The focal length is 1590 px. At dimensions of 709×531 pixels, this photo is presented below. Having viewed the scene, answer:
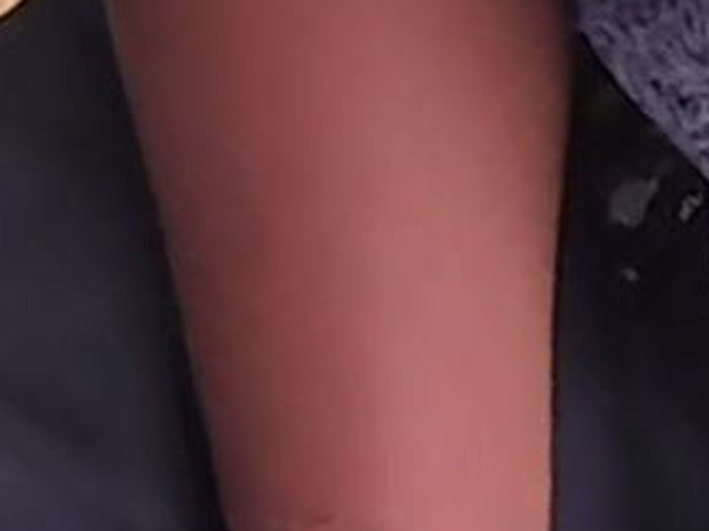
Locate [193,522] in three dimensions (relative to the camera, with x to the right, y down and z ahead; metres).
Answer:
(-0.030, 0.047, 0.295)

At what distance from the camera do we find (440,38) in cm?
27.8

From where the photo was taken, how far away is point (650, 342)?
0.33m

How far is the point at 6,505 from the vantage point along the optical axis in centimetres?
28.7

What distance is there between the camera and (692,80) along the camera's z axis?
0.803 feet

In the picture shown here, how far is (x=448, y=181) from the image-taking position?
281 millimetres

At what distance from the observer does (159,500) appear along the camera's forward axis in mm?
292

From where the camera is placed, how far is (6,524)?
0.29m

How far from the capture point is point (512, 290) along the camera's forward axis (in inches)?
11.37

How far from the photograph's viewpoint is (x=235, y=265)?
0.28 meters

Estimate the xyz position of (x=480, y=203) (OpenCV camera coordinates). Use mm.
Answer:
(22, -11, 285)
